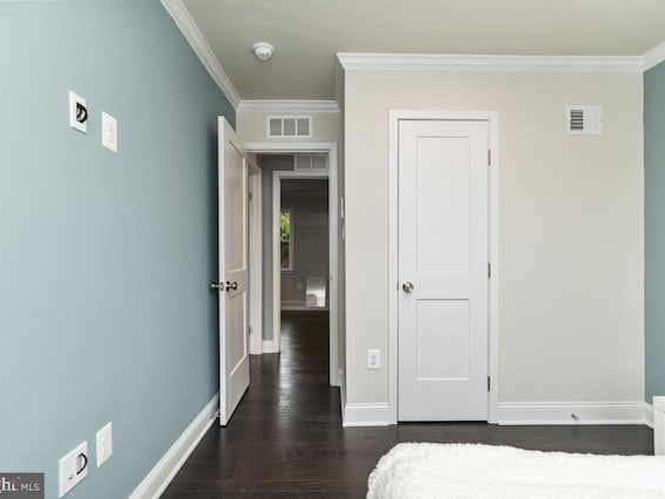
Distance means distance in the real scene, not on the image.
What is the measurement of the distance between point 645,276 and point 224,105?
3.29m

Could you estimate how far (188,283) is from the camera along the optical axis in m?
2.22

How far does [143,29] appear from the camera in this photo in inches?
66.2

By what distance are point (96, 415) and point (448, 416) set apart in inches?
81.5

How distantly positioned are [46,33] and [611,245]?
10.4ft

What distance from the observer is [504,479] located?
2.96ft

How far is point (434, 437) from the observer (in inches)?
91.1

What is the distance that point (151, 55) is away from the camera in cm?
175

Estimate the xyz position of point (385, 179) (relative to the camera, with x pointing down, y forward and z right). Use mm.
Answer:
(-473, 2507, 356)

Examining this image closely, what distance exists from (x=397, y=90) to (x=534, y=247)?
142 centimetres

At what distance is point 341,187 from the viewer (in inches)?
116

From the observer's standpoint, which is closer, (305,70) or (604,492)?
(604,492)

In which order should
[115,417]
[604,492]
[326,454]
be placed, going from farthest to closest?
[326,454], [115,417], [604,492]

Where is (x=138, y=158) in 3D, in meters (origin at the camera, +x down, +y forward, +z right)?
(-0.40, 1.65, -0.85)

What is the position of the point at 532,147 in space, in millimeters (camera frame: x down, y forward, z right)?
(-694, 2521, 1366)

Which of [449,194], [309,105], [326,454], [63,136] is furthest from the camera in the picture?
[309,105]

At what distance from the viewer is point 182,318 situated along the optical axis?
6.99 ft

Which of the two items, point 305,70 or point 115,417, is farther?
point 305,70

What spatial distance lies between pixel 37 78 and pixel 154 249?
86cm

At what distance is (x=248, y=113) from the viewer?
131 inches

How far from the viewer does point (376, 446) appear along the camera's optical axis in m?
2.20

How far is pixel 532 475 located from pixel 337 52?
8.05ft
